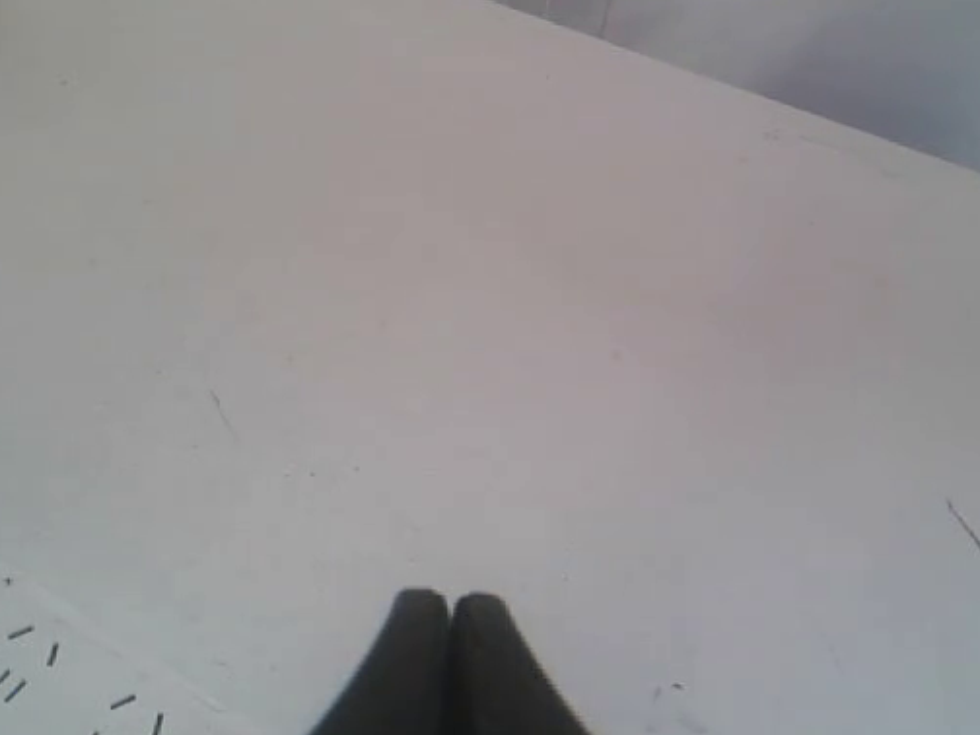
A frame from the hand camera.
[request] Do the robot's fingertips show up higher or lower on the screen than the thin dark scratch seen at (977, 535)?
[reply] Lower.
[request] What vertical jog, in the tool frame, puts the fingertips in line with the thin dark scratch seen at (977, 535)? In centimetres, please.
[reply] Down by 9.7 centimetres.
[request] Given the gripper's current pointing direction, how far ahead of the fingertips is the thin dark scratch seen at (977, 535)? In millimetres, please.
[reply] 210 millimetres.
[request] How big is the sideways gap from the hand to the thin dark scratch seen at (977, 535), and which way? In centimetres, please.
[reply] Right by 19.5 centimetres.
